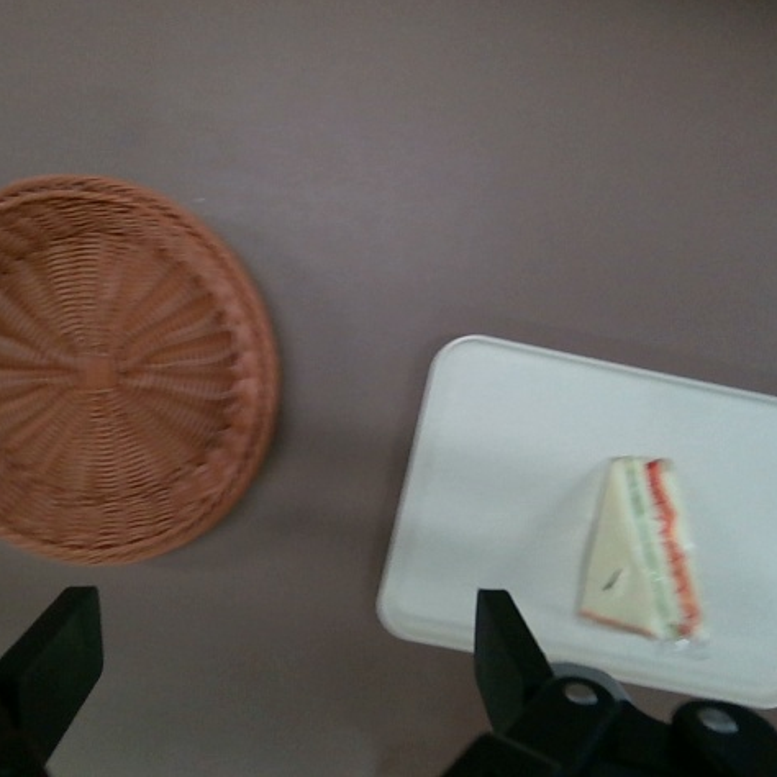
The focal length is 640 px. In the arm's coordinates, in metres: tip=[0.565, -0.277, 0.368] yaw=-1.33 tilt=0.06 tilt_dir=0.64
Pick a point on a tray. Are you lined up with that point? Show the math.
Tray: at (515, 484)
Going straight down, the gripper lands at: (334, 406)
Offset right in the picture ≈ 0.151 m
Offset up in the picture ≈ -0.068 m
Picture right, in the arm's axes = (cos(yaw), sin(yaw)) = (cos(-1.33), sin(-1.33)) = (0.238, -0.971)
Picture up, in the arm's axes = (-sin(yaw), cos(yaw)) = (0.971, 0.238)
Move = offset right · picture right + offset up · picture up = 0.151 · (0.238, -0.971) + (-0.068) · (0.971, 0.238) = (-0.030, -0.163) m
New position = tip + move = (0.565, -0.277) + (-0.030, -0.163) = (0.535, -0.440) m
Distance to move = √((-0.030)² + (-0.163)²) = 0.166 m
Lined up (within 0.02 m)? 0.166 ≥ 0.02, so no
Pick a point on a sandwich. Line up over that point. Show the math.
Sandwich: at (645, 548)
Going straight down, the gripper lands at: (334, 406)
Offset right in the picture ≈ 0.235 m
Offset up in the picture ≈ -0.103 m
Picture right, in the arm's axes = (cos(yaw), sin(yaw)) = (cos(-1.33), sin(-1.33)) = (0.238, -0.971)
Picture up, in the arm's axes = (-sin(yaw), cos(yaw)) = (0.971, 0.238)
Move = offset right · picture right + offset up · picture up = 0.235 · (0.238, -0.971) + (-0.103) · (0.971, 0.238) = (-0.044, -0.253) m
New position = tip + move = (0.565, -0.277) + (-0.044, -0.253) = (0.521, -0.530) m
Distance to move = √((-0.044)² + (-0.253)²) = 0.257 m
Already lined up (within 0.02 m)? 0.257 ≥ 0.02, so no
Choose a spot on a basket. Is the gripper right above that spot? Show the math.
Basket: at (81, 368)
Going straight down, the gripper lands at: (334, 406)
Offset right in the picture ≈ -0.205 m
Offset up in the picture ≈ 0.035 m
Picture right, in the arm's axes = (cos(yaw), sin(yaw)) = (cos(-1.33), sin(-1.33)) = (0.238, -0.971)
Picture up, in the arm's axes = (-sin(yaw), cos(yaw)) = (0.971, 0.238)
Move = offset right · picture right + offset up · picture up = -0.205 · (0.238, -0.971) + 0.035 · (0.971, 0.238) = (-0.015, 0.207) m
New position = tip + move = (0.565, -0.277) + (-0.015, 0.207) = (0.550, -0.070) m
Distance to move = √((-0.015)² + 0.207²) = 0.208 m
Lined up (within 0.02 m)? 0.208 ≥ 0.02, so no
